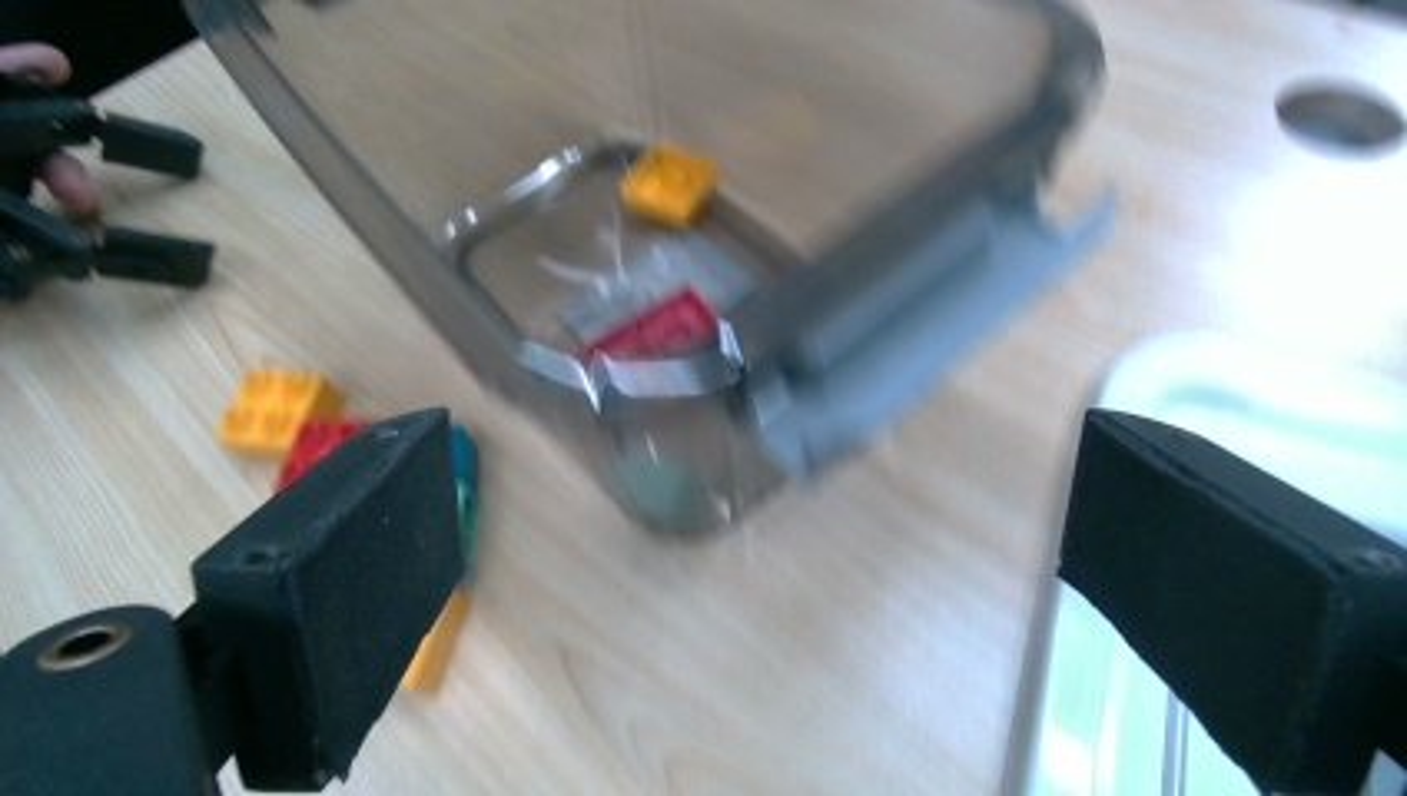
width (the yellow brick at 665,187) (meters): 0.036
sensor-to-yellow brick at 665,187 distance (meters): 0.312
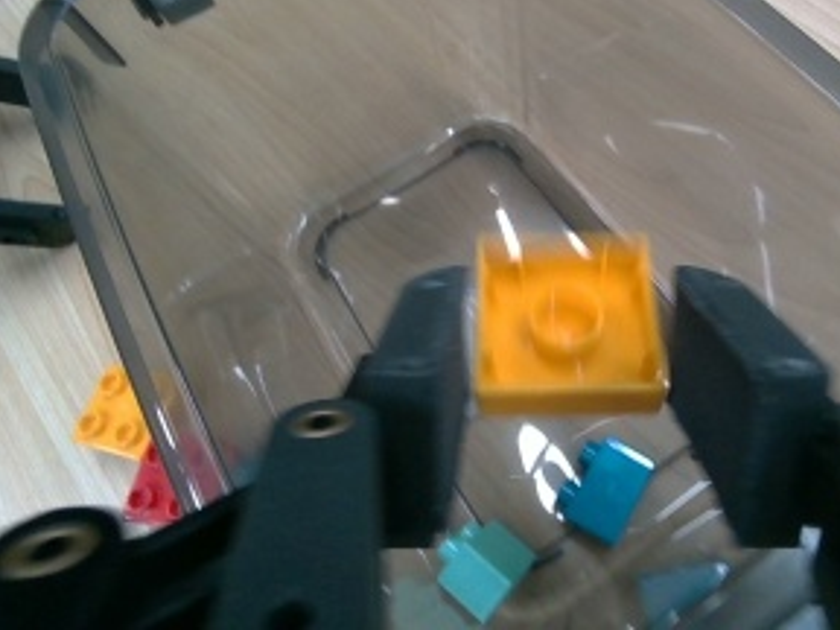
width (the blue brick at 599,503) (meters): 0.020
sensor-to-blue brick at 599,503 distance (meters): 0.219
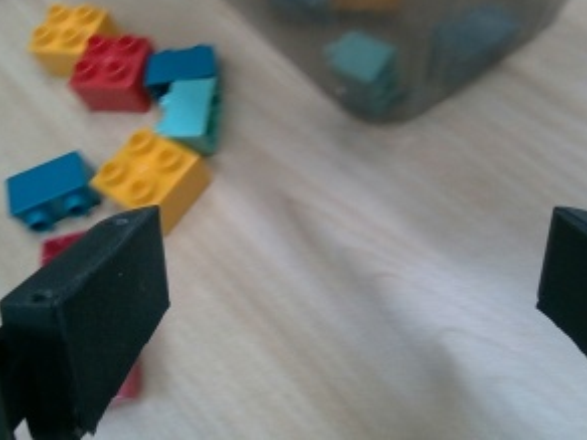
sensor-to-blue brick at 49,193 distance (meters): 0.174
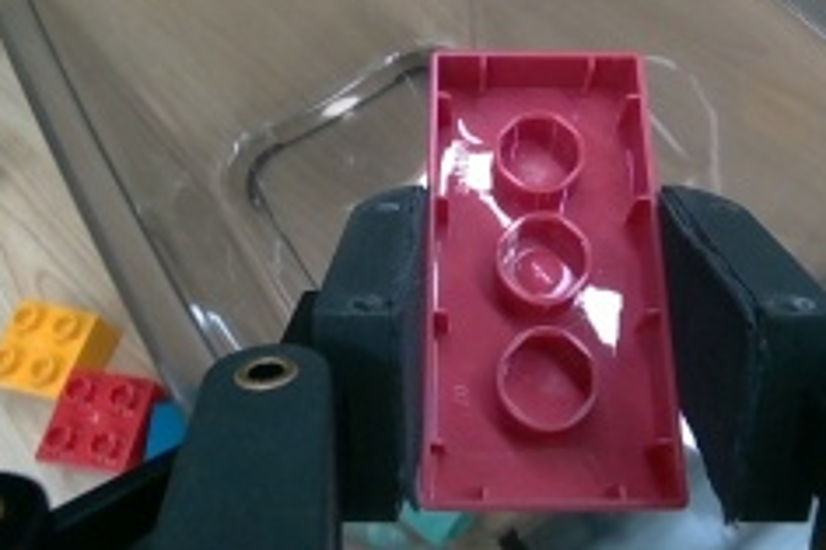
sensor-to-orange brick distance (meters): 0.263
